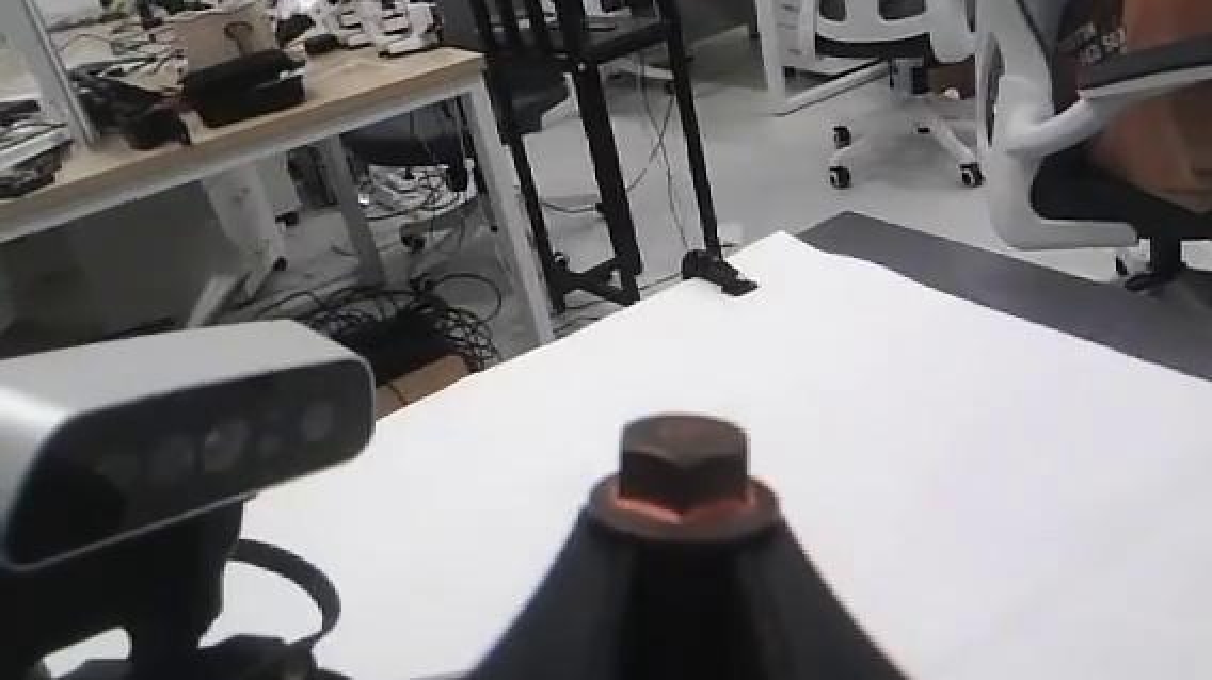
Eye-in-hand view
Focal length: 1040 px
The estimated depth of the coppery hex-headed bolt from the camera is 11 cm.
